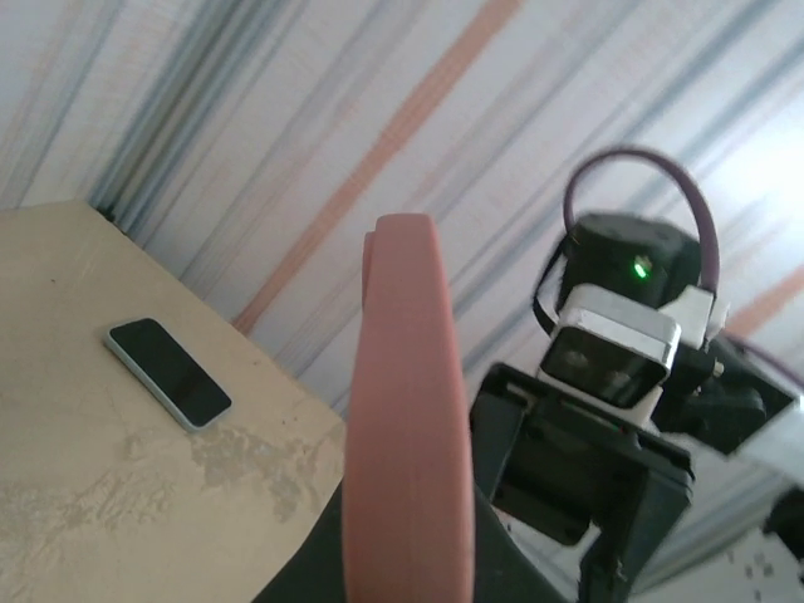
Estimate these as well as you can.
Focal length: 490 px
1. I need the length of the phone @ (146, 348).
14.7 cm
